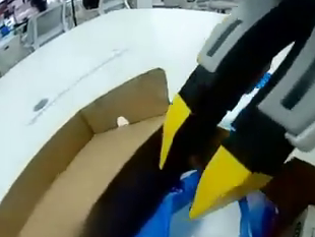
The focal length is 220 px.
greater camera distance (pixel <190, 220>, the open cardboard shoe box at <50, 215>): The open cardboard shoe box at <50, 215>
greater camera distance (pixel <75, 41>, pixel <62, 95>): Pixel <75, 41>
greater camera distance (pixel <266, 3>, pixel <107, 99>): Pixel <107, 99>
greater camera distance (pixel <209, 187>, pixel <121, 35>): Pixel <121, 35>
